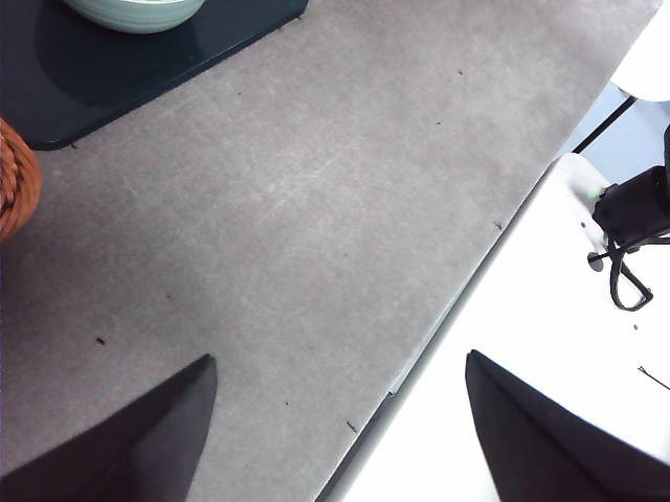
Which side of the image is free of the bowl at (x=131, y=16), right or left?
Right.
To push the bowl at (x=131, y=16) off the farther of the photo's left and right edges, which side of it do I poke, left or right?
Left.
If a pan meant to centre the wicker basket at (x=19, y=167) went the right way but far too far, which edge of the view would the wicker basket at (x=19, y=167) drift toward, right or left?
Right.
